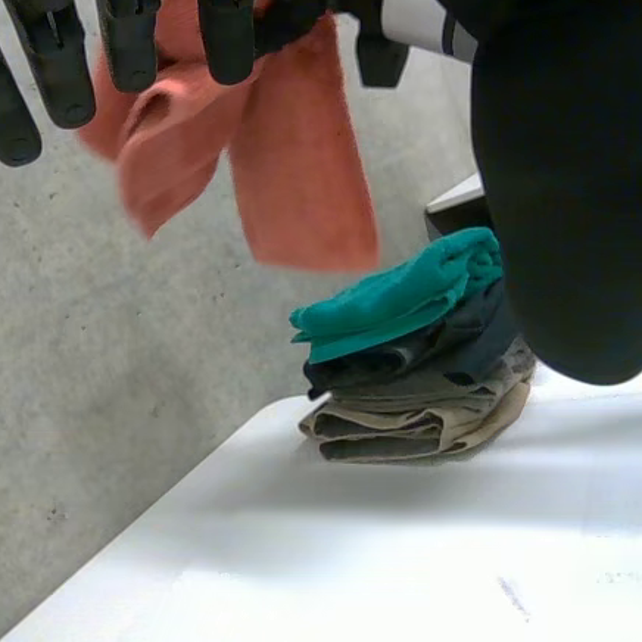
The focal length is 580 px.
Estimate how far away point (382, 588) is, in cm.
45.0
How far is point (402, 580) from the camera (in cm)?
44.9
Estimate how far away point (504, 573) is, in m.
0.415
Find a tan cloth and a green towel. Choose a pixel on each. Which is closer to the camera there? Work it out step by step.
Tan cloth: pixel (354, 432), depth ≈ 64.8 cm
Green towel: pixel (396, 302), depth ≈ 58.0 cm
Compare the depths: 58.0 < 64.8
Closer to the camera: green towel
